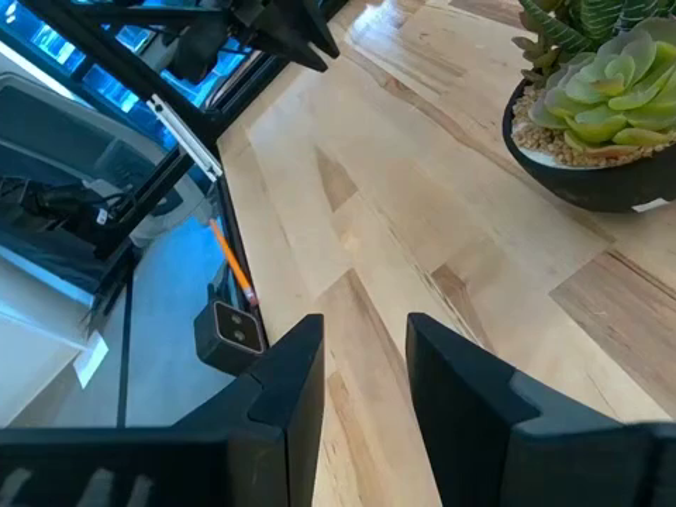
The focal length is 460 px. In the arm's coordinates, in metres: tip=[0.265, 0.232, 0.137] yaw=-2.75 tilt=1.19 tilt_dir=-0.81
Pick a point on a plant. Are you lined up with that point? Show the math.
Plant: at (623, 99)
Where the gripper would land if it went straight down: (582, 464)
Gap right in the image ≈ 0.078 m
Gap up in the image ≈ 0.107 m
Image right, in the arm's axes = (cos(yaw), sin(yaw)) = (cos(-2.75), sin(-2.75)) = (-0.924, -0.382)
Image up, in the arm's axes = (-sin(yaw), cos(yaw)) = (0.382, -0.924)
Move = gap right × image right + gap up × image up = 0.078 × (-0.924, -0.382) + 0.107 × (0.382, -0.924) = (-0.031, -0.129) m
New position = tip + move = (0.265, 0.232) + (-0.031, -0.129) = (0.234, 0.103) m
Distance to move = √((-0.031)² + (-0.129)²) = 0.133 m
Lined up (within 0.02 m)? 0.133 ≥ 0.02, so no
